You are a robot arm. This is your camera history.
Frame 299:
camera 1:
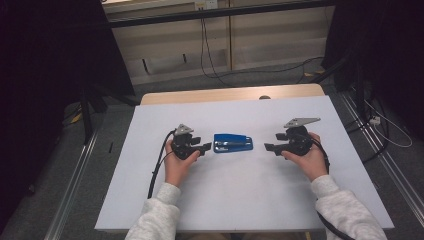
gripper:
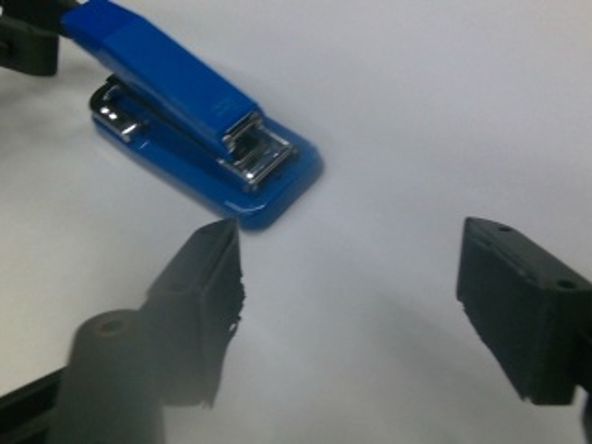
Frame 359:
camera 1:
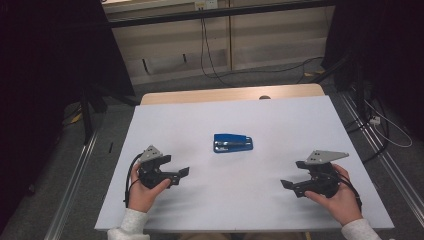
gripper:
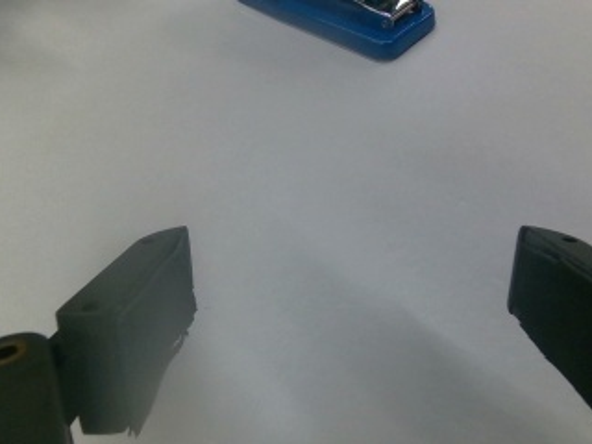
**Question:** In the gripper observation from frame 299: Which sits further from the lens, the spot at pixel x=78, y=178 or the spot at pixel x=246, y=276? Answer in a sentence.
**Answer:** Depth comparison of the spot at pixel x=246, y=276 and the spot at pixel x=78, y=178: the farther is the spot at pixel x=78, y=178.

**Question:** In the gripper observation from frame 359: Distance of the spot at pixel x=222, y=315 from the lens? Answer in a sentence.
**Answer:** The spot at pixel x=222, y=315 lies at roughly 150 mm from the camera.

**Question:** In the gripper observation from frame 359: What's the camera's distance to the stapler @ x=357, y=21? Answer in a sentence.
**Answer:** The stapler @ x=357, y=21 appears at a camera distance of 221 mm.

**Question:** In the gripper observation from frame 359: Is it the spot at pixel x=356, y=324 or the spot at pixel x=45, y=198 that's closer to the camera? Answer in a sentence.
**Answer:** Weighing the spot at pixel x=356, y=324 against the spot at pixel x=45, y=198 for camera distance, the nearer is the spot at pixel x=356, y=324.

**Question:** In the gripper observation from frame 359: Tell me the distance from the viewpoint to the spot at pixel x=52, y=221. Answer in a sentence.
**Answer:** From the lens, the spot at pixel x=52, y=221 is about 188 mm away.

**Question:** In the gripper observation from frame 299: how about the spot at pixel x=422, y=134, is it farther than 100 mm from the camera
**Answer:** yes

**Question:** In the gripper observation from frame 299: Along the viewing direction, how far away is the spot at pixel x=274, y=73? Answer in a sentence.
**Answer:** The image puts the spot at pixel x=274, y=73 at a depth of 228 mm.

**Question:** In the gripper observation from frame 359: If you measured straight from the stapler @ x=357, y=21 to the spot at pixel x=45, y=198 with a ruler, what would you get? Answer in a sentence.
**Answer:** Going straight from the stapler @ x=357, y=21 to the spot at pixel x=45, y=198 covers 185 mm.

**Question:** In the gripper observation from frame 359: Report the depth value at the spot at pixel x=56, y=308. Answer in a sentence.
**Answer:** The spot at pixel x=56, y=308 is at a depth of 162 mm.

